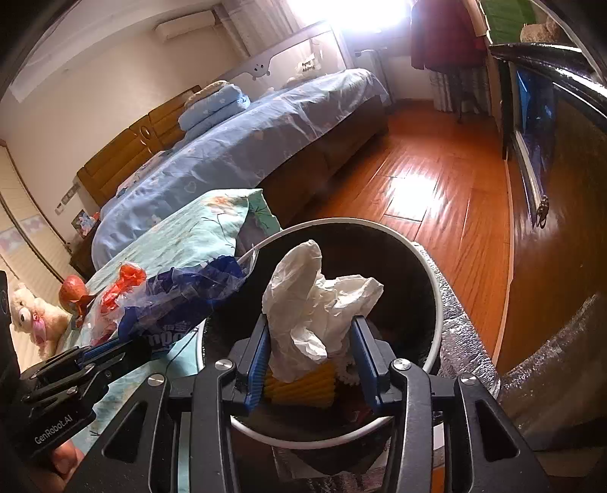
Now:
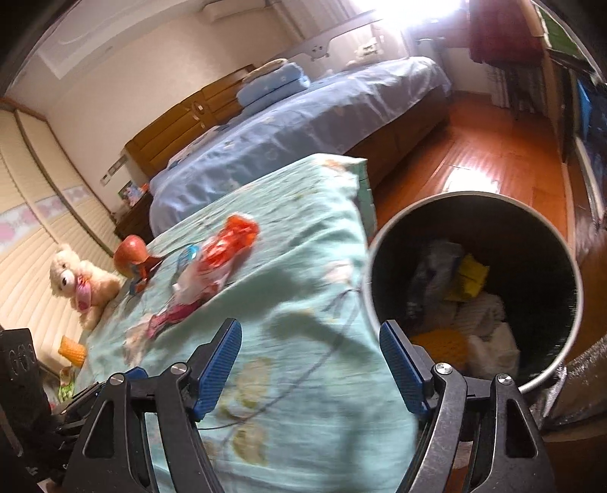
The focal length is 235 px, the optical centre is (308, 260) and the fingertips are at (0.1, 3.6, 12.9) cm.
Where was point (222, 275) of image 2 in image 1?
[118, 315]
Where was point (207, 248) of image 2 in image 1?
[104, 295]
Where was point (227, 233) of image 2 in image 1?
[121, 279]
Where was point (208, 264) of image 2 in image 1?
[106, 307]
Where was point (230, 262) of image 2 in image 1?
[123, 304]
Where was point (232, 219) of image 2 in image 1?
[124, 267]
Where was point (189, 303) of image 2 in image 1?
[99, 338]
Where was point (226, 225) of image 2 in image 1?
[120, 273]
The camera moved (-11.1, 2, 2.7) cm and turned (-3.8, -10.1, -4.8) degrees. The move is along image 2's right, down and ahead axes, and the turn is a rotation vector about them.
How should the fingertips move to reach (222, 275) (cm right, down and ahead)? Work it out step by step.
Same point in image 1: (118, 315)
Lens distortion: too large to triangulate
Depth by eye ≈ 23.0 cm
Right of the camera ≈ -8.9 cm
Down from the camera ≈ 1.5 cm
From the fingertips = (right, down, depth) − fingertips = (-8.9, 1.5, 23.0) − (0.1, 3.6, 12.9) = (-9.0, -2.1, 10.1) cm
Would the fingertips close on that exact spot? no
